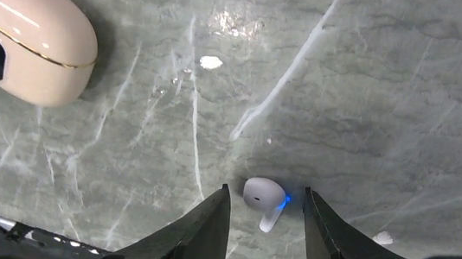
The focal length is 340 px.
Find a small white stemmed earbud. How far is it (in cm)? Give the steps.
Location: (265, 195)
Edges: (243, 191), (280, 213)
Apparent size = √((280 - 243)² + (213 - 191)²) = 43 px
Physical size ≈ 2.0 cm
Distance = focal length · physical size / apparent size = 340 · 2.0 / 43 = 15.8 cm
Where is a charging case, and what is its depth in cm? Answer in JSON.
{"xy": [45, 39], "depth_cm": 11.1}
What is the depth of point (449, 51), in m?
0.107
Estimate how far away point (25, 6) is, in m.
0.108
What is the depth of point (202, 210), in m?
0.116
